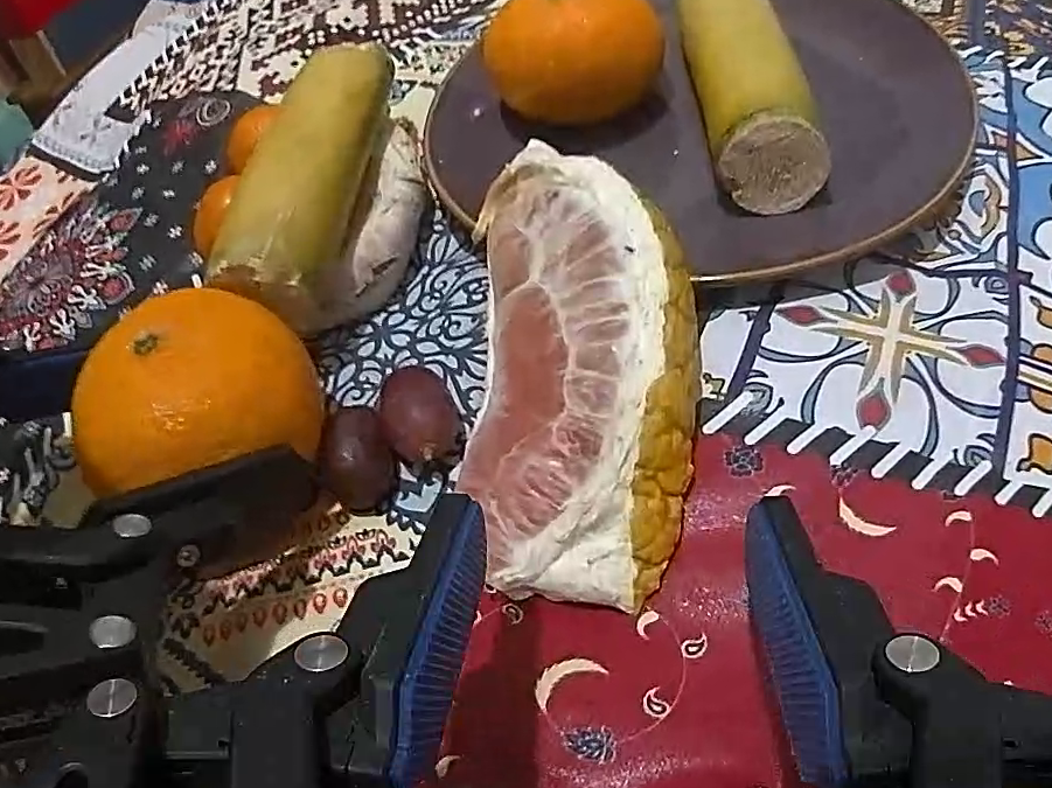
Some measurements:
the pomelo wedge est. width	2.0 inches
depth of the small orange near (575, 46)	8.8 inches
far object the dark plate vs the dark reddish fruit near (419, 415)	The dark plate
